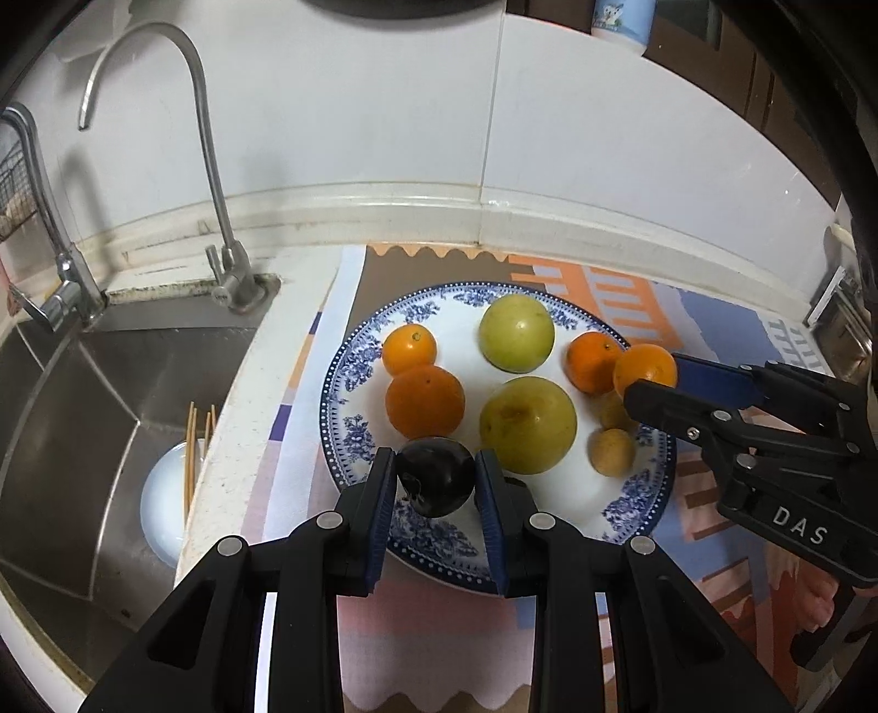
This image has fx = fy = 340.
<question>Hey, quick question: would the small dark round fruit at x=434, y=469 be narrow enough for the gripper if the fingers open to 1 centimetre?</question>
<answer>No.</answer>
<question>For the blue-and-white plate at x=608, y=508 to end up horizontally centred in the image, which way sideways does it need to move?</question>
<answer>Left.</answer>
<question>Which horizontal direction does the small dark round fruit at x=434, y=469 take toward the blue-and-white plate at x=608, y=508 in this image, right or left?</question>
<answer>Right.</answer>
